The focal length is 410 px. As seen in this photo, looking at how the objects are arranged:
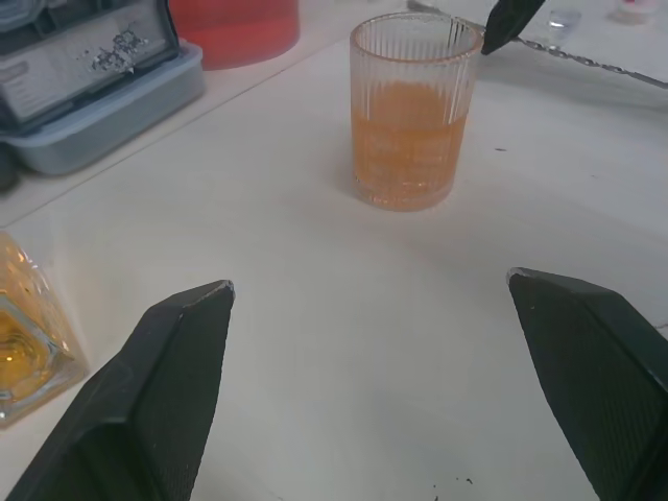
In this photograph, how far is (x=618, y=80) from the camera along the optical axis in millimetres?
345

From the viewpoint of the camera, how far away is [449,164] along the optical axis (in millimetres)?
239

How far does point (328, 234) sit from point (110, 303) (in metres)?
0.128

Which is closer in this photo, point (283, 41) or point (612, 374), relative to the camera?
point (612, 374)

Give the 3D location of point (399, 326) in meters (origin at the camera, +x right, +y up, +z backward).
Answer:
(0.032, -0.037, -0.201)

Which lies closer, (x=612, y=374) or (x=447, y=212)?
(x=612, y=374)

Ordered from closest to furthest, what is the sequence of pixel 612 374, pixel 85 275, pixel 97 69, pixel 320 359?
pixel 612 374 → pixel 320 359 → pixel 85 275 → pixel 97 69

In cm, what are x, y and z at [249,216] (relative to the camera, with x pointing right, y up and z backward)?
(-5.3, 2.2, -26.4)

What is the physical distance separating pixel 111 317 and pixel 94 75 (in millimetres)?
197

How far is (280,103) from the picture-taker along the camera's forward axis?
1.189 feet

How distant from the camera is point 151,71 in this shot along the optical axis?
33.2cm

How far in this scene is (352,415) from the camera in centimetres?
17.3

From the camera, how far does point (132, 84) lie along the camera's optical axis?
1.042 feet

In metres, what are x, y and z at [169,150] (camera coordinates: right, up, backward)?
(-0.130, 0.079, -0.326)

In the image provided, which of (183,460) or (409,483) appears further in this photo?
(409,483)

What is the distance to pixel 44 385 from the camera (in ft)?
0.587

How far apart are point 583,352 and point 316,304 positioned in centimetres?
15.2

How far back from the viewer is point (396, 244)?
0.240 metres

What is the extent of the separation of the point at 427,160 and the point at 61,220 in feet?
0.805

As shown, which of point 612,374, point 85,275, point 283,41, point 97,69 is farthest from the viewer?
point 283,41

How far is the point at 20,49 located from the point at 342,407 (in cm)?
29.8

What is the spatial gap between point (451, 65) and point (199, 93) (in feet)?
0.845

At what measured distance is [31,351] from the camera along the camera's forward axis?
17.1 cm
